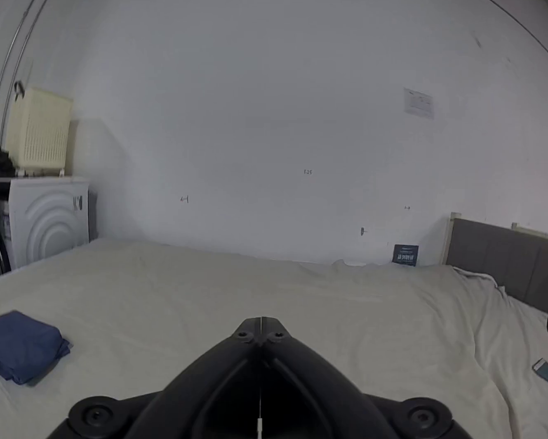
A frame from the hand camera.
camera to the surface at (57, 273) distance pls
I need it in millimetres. 567 millimeters
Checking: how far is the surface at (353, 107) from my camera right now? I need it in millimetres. 1152 millimeters
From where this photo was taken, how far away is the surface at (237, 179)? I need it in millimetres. 1198 millimeters
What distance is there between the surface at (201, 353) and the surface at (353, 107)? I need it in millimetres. 1291 millimeters
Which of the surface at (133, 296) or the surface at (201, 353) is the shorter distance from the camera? the surface at (201, 353)
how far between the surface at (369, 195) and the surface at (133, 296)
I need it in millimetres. 1179 millimeters
